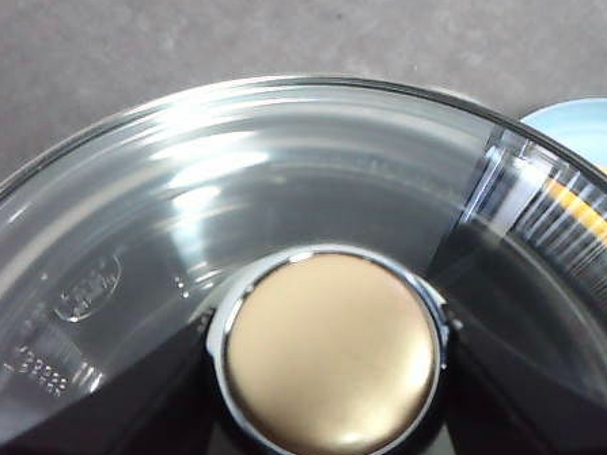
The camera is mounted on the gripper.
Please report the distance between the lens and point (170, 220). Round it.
roughly 19 centimeters
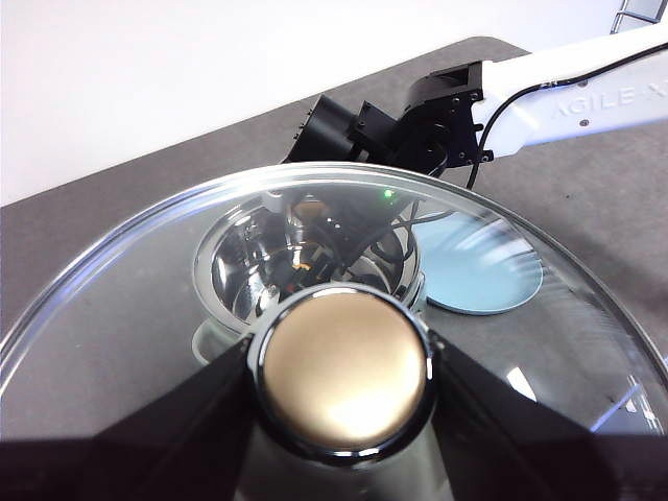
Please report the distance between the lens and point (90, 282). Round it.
roughly 18 centimeters
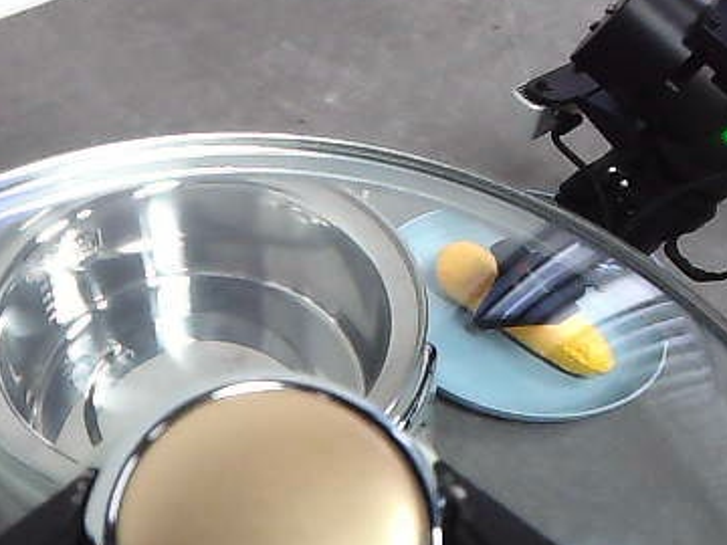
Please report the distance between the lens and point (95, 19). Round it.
roughly 86 centimeters
